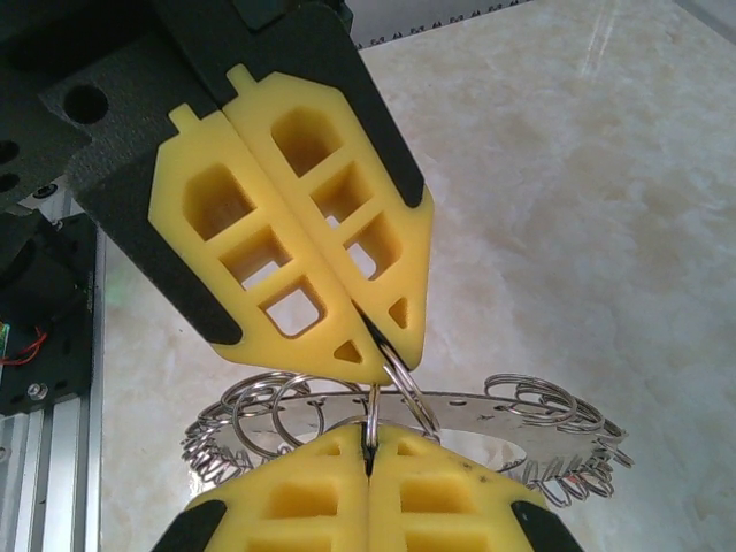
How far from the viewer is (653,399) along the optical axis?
1.016 ft

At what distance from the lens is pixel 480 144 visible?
459 millimetres

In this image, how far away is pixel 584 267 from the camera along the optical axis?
370 millimetres

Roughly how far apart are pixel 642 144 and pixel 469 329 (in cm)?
26.4

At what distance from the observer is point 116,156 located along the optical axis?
0.072 meters

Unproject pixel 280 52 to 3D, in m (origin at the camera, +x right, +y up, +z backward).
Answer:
(-0.015, 0.039, -0.077)

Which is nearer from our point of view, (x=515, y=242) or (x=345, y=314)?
(x=345, y=314)

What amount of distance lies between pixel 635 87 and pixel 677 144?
90 mm

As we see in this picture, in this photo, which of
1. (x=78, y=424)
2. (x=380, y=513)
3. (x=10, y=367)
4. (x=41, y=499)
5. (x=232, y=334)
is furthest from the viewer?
(x=10, y=367)

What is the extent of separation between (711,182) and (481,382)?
0.286m

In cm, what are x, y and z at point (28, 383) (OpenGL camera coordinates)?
(-27.5, -8.3, -36.1)

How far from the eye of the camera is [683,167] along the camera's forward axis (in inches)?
16.26

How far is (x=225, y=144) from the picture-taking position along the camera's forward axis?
76 millimetres

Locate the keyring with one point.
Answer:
(489,412)

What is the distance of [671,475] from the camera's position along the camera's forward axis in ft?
0.933

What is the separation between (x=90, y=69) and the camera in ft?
0.232

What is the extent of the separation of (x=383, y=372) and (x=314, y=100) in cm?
5.4

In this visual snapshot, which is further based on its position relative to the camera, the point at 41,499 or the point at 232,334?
the point at 41,499
